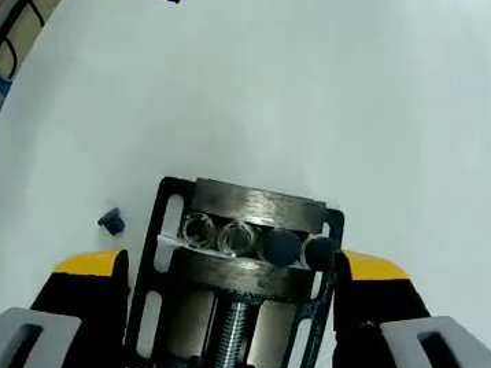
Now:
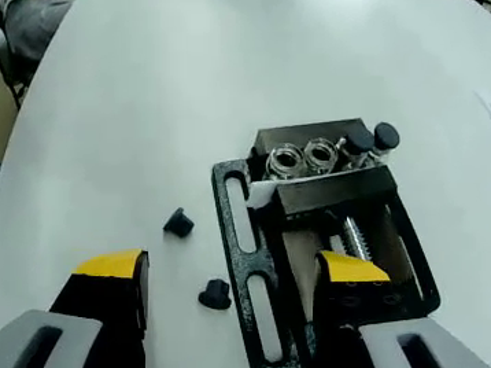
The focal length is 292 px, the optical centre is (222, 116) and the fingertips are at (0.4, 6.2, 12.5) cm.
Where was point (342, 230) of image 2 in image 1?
[229, 310]
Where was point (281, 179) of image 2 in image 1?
[186, 244]
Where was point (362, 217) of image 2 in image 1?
[254, 306]
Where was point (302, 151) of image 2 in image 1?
[219, 229]
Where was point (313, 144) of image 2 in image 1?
[231, 229]
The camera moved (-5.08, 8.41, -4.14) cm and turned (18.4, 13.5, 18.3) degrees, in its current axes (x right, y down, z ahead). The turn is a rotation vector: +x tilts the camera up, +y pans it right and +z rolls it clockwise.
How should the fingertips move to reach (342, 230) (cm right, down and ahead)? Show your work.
In image 1: (229, 310)
Lens distortion: too large to triangulate
Estimated depth: about 14.6 cm
Right of the camera: about 6.7 cm
Down from the camera: about 6.4 cm
Offset = (right, down, depth) - fingertips = (6.7, 6.4, 14.6) - (0.4, 6.2, 12.5) = (6.3, 0.2, 2.1) cm
Between the fingers? no
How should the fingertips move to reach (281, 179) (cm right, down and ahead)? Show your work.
In image 1: (186, 244)
Lens distortion: significant, but it mostly cancels in the depth
Corrected for the turn = (186, 244) rotated by (-18.4, -13.5, -18.3) degrees = (169, 409)
Parallax in y = 409 - 179 = 230 px
Pixels from centre = 409 - 116 = 293 px
Depth = (focal length * move down - pixels from centre * move ahead) / parallax = (292 * 8.41 - 293 * (-4.14)) / 230 = (2455.72 - (-1213.02)) / 230 = 3668.74 / 230 = 16.0 cm
Right of the camera: about 3.4 cm
Down from the camera: about 3.6 cm
Offset = (right, down, depth) - fingertips = (3.4, 3.6, 16.0) - (0.4, 6.2, 12.5) = (3.0, -2.6, 3.5) cm
Between the fingers? no
